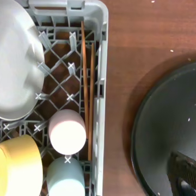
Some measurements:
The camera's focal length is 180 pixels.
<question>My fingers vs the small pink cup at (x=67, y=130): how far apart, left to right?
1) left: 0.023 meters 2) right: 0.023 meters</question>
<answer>1</answer>
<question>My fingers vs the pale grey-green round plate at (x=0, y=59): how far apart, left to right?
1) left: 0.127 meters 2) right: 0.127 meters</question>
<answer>1</answer>
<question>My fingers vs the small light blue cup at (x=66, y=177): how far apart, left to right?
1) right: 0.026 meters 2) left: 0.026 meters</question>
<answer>2</answer>
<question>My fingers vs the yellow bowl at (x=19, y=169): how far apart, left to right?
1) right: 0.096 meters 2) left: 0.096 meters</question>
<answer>2</answer>
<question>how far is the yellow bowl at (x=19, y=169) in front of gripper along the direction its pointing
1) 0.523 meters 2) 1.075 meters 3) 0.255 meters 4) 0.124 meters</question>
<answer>4</answer>
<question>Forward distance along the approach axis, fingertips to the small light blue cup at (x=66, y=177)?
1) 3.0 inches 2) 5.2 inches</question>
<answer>2</answer>
